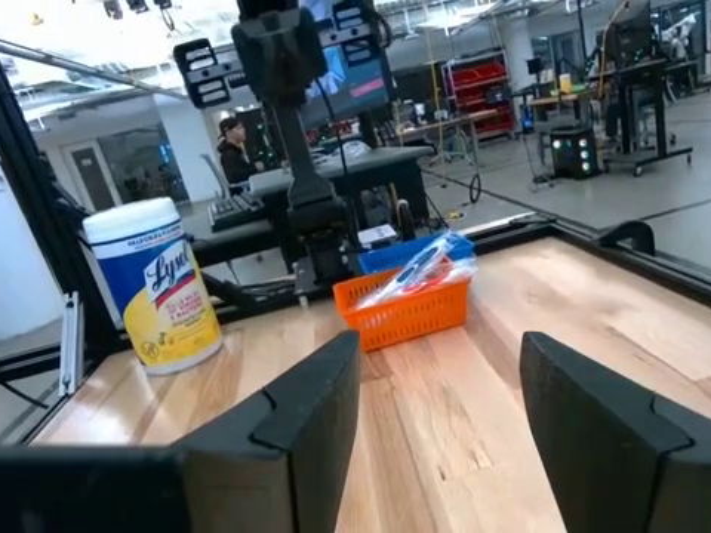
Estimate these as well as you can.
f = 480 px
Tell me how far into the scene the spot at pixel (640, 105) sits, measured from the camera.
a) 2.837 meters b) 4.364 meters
b
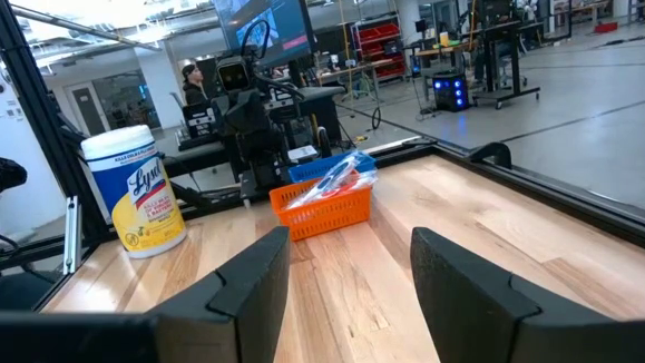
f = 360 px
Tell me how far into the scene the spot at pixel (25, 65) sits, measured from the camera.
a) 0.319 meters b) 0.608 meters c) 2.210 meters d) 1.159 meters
b
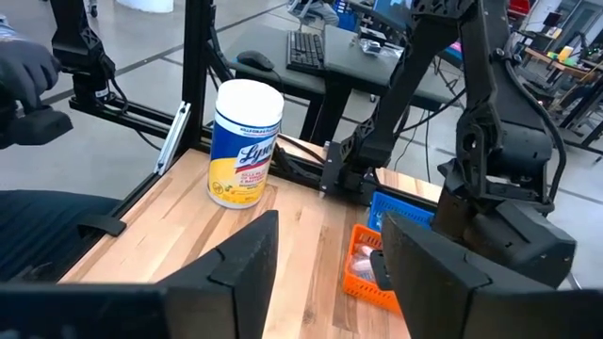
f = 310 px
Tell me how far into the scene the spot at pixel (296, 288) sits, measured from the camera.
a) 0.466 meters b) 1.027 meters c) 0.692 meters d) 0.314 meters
a
